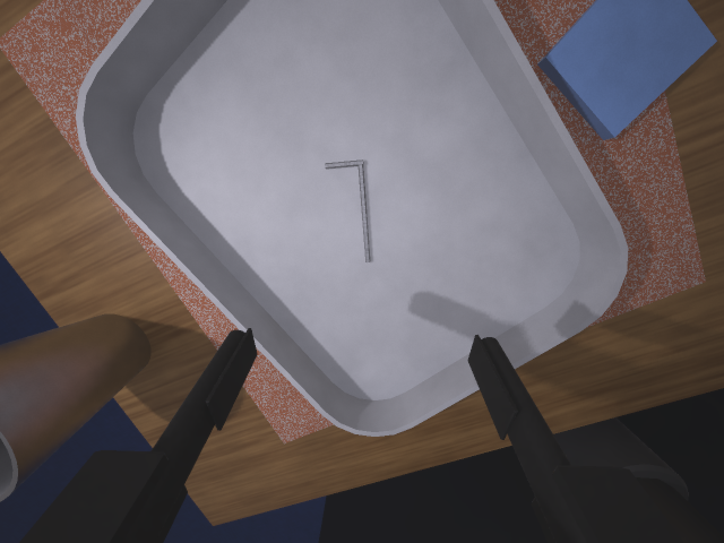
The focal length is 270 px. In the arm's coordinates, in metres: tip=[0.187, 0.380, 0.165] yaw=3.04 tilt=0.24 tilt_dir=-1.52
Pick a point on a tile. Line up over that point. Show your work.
Tile: at (625, 58)
Spot straight below the gripper: (368, 283)
Offset right in the image ≈ 0.152 m
Offset up in the image ≈ 0.152 m
Image right, in the arm's axes = (cos(yaw), sin(yaw)) = (cos(3.04), sin(3.04)) = (-0.995, 0.101)
Image up, in the arm's axes = (-sin(yaw), cos(yaw)) = (-0.101, -0.995)
Move = offset right * image right + offset up * image up = 0.152 * (-0.995, 0.101) + 0.152 * (-0.101, -0.995) = (-0.167, -0.136) m
Goal = tip + move = (0.187, 0.380) + (-0.167, -0.136) = (0.020, 0.244) m
Length of the move = sqrt((-0.167)^2 + (-0.136)^2) = 0.215 m
Lined up to begin with (within 0.02 m)? 0.215 >= 0.02, so no
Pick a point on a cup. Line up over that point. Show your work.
Cup: at (61, 387)
Spot straight below the gripper: (368, 283)
Offset right in the image ≈ -0.193 m
Offset up in the image ≈ -0.056 m
Image right, in the arm's axes = (cos(yaw), sin(yaw)) = (cos(3.04), sin(3.04)) = (-0.995, 0.101)
Image up, in the arm's axes = (-sin(yaw), cos(yaw)) = (-0.101, -0.995)
Move = offset right * image right + offset up * image up = -0.193 * (-0.995, 0.101) + (-0.056) * (-0.101, -0.995) = (0.198, 0.036) m
Goal = tip + move = (0.187, 0.380) + (0.198, 0.036) = (0.385, 0.416) m
Length of the move = sqrt(0.198^2 + 0.036^2) = 0.201 m
Lined up to begin with (within 0.02 m)? 0.201 >= 0.02, so no
